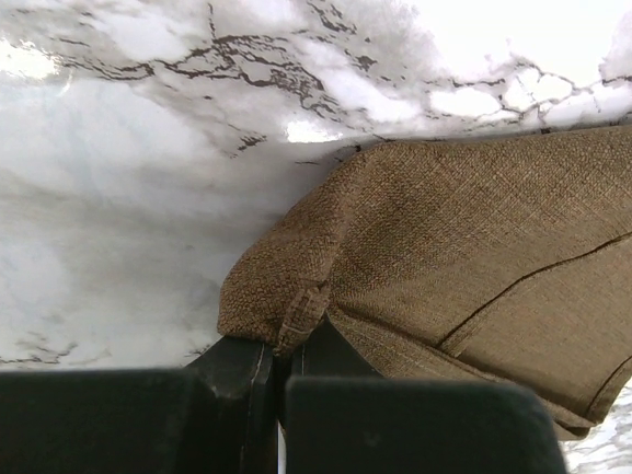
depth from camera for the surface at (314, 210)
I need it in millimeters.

121 mm

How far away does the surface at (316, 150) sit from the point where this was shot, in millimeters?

122 mm

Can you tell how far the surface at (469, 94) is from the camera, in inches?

4.9 in

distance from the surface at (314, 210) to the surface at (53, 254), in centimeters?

7.5 cm

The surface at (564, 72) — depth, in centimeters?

12.9 cm

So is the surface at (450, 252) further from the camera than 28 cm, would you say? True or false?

false

